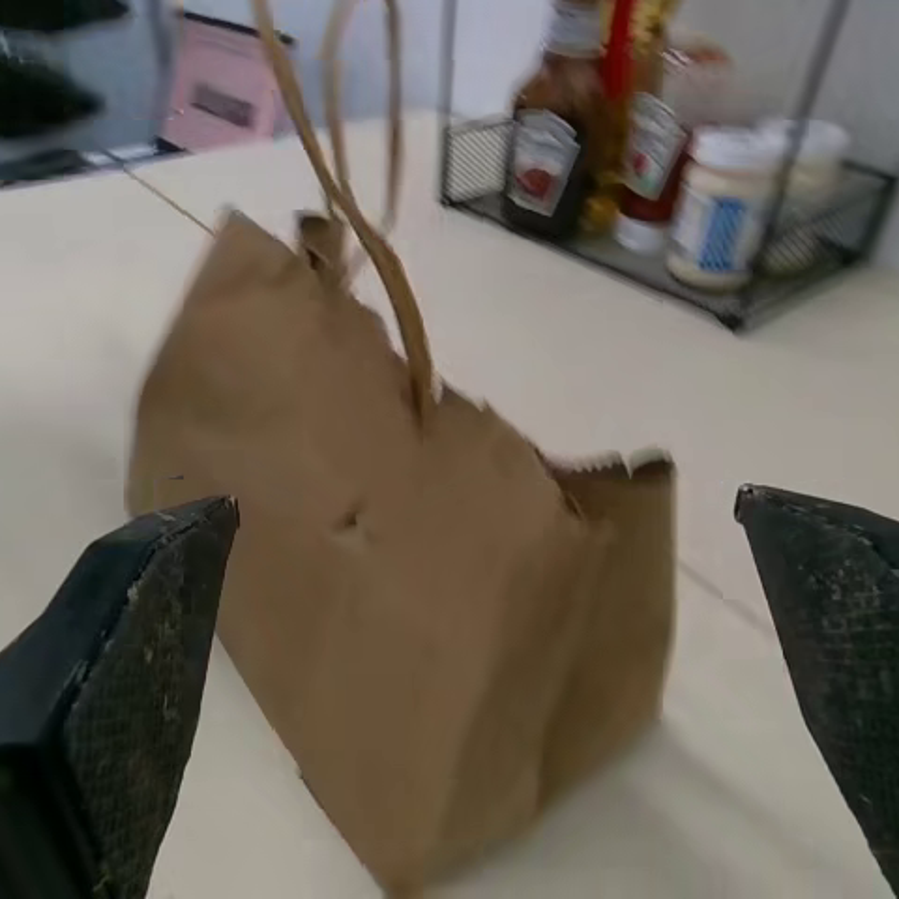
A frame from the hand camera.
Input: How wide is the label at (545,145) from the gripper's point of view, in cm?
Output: The physical width of the label at (545,145) comes out to 4.6 cm.
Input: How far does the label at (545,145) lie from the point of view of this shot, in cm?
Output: Along the camera's viewing axis, the label at (545,145) is 54.0 cm out.
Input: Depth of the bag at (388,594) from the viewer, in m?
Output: The distance from the camera to the bag at (388,594) is 0.186 m.
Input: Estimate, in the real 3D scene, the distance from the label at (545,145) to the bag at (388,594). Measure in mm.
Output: Between the label at (545,145) and the bag at (388,594), the distance is 451 mm.
